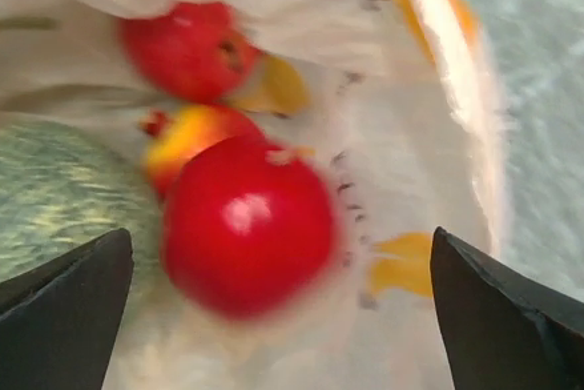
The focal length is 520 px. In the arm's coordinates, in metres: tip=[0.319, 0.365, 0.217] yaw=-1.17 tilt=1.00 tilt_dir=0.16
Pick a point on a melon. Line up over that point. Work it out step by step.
Melon: at (7, 208)
Spot straight below the gripper: (216, 235)
Error right in the picture ≈ -0.082 m
Error up in the picture ≈ 0.011 m
Picture right, in the arm's axes = (cos(yaw), sin(yaw)) = (cos(-1.17), sin(-1.17)) = (0.390, -0.921)
Picture up, in the arm's axes = (-sin(yaw), cos(yaw)) = (0.921, 0.390)
Move = error right * picture right + error up * picture up = -0.082 * (0.390, -0.921) + 0.011 * (0.921, 0.390) = (-0.022, 0.080) m
Target = tip + move = (0.319, 0.365) + (-0.022, 0.080) = (0.297, 0.445) m
Distance to move = sqrt((-0.022)^2 + 0.080^2) = 0.083 m
Lined up before moving (within 0.02 m)? 0.083 >= 0.02, so no
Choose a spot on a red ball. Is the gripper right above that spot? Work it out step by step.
Red ball: at (246, 222)
Spot straight below the gripper: (216, 235)
Error right in the picture ≈ 0.013 m
Error up in the picture ≈ 0.005 m
Picture right, in the arm's axes = (cos(yaw), sin(yaw)) = (cos(-1.17), sin(-1.17)) = (0.390, -0.921)
Picture up, in the arm's axes = (-sin(yaw), cos(yaw)) = (0.921, 0.390)
Move = error right * picture right + error up * picture up = 0.013 * (0.390, -0.921) + 0.005 * (0.921, 0.390) = (0.010, -0.010) m
Target = tip + move = (0.319, 0.365) + (0.010, -0.010) = (0.329, 0.355) m
Distance to move = sqrt(0.010^2 + (-0.010)^2) = 0.014 m
Lined up (within 0.02 m)? 0.014 < 0.02, so yes
